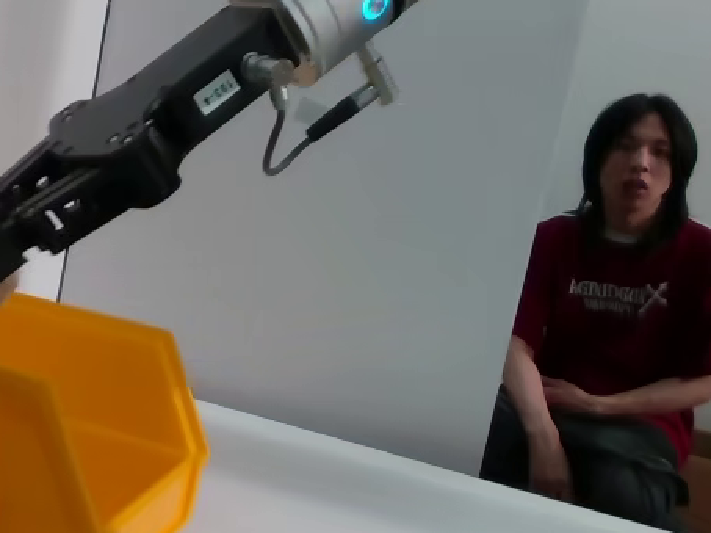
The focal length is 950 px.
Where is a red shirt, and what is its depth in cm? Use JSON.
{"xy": [616, 317], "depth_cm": 212.2}
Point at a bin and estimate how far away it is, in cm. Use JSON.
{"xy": [121, 403], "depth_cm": 51.0}
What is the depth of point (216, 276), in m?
0.856
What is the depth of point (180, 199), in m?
0.857
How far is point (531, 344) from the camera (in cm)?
216.5
